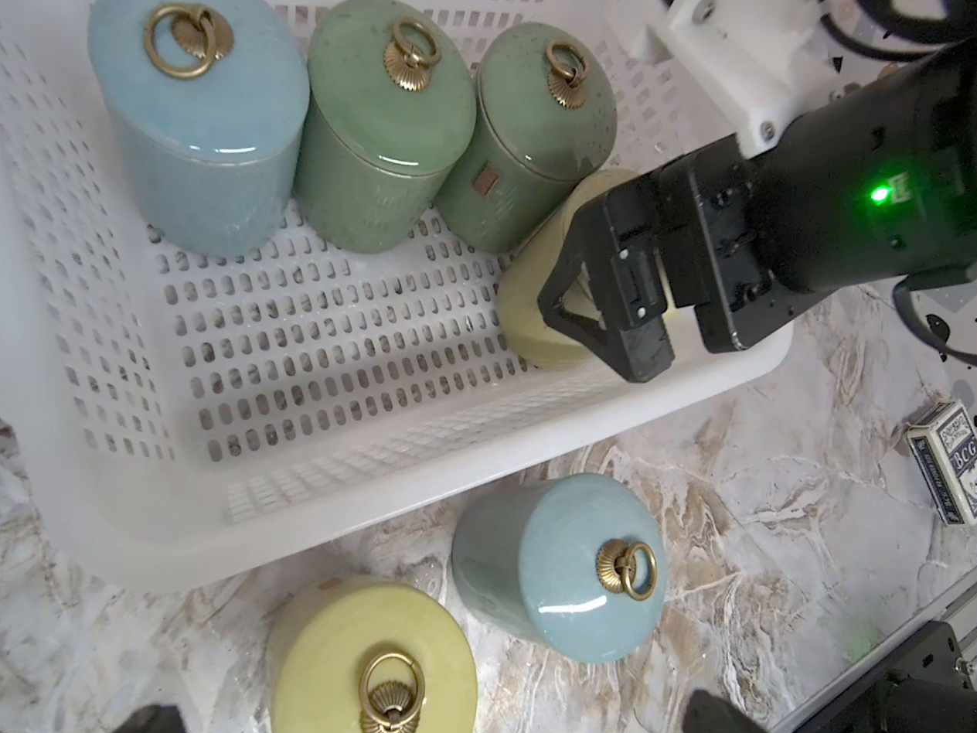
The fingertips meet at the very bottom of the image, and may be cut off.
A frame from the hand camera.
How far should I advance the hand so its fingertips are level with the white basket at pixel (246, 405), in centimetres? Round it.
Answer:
18
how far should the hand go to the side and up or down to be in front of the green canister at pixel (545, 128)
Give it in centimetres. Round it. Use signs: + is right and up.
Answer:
5, 10
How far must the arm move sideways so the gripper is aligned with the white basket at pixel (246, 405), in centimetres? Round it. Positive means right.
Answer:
-10
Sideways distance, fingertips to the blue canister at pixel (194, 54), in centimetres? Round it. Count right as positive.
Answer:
-9
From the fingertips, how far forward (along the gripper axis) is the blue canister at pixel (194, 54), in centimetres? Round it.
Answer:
17
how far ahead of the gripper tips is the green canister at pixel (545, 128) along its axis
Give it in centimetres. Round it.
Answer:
22
